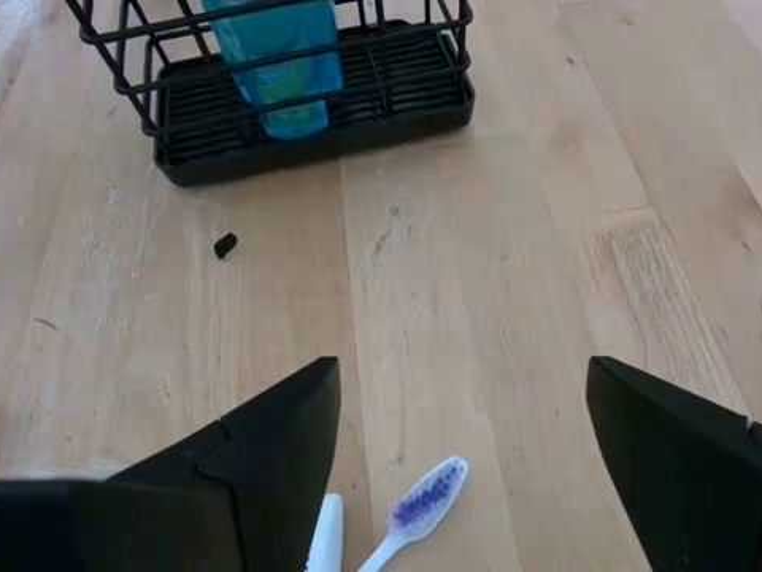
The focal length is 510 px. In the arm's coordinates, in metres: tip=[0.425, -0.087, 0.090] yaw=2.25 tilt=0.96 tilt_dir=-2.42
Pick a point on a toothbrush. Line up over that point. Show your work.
Toothbrush: pixel (419, 510)
Going straight down, the gripper lands at: (458, 465)
Offset right in the image ≈ -0.013 m
Offset up in the image ≈ -0.014 m
Image right, in the arm's axes = (cos(yaw), sin(yaw)) = (cos(2.25), sin(2.25)) = (-0.628, 0.778)
Image up, in the arm's axes = (-sin(yaw), cos(yaw)) = (-0.778, -0.628)
Move = offset right * image right + offset up * image up = -0.013 * (-0.628, 0.778) + (-0.014) * (-0.778, -0.628) = (0.019, -0.001) m
Goal = tip + move = (0.425, -0.087) + (0.019, -0.001) = (0.444, -0.088) m
Length of the move = sqrt(0.019^2 + (-0.001)^2) = 0.019 m
Already lined up (within 0.02 m)? 0.019 < 0.02, so yes
